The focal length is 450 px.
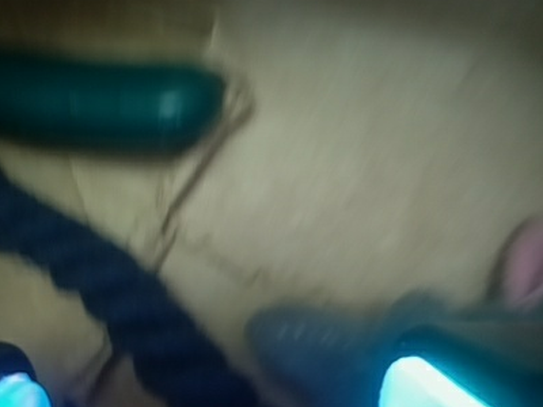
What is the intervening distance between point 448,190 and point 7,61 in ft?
0.371

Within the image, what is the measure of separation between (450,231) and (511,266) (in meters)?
0.016

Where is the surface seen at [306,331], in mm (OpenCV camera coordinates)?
(8, 28, 101)

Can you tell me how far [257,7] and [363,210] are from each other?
60 millimetres

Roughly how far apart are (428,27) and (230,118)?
0.053 m

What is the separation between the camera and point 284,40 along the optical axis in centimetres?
11.9

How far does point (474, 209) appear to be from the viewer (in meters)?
0.116

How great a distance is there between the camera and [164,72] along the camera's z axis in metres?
0.100

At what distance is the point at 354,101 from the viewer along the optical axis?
119 mm

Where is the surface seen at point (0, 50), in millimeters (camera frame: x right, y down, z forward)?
(-68, -40, 104)

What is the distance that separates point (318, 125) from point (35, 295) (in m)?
0.086

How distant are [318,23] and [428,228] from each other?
0.058 m

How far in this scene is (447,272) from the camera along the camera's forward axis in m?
0.114

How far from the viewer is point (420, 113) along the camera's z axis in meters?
0.118

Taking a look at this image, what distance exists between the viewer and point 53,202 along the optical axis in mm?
113

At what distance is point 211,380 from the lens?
0.095 m

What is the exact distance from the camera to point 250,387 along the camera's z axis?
9.7 cm

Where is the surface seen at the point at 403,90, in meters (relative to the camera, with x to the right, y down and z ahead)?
(0.033, -0.028, 0.118)
